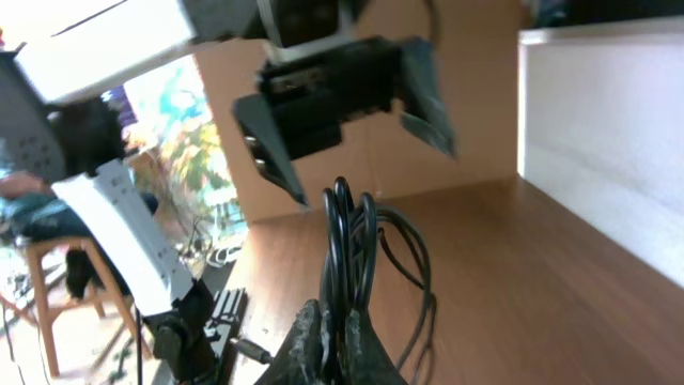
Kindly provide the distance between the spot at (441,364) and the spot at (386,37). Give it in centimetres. 71 cm
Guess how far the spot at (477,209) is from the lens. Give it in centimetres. 88 cm
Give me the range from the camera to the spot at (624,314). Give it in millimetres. 518 mm
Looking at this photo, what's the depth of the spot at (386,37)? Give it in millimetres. 842 mm
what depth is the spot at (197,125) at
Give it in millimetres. 2413 mm
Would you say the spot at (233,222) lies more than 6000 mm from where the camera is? nope
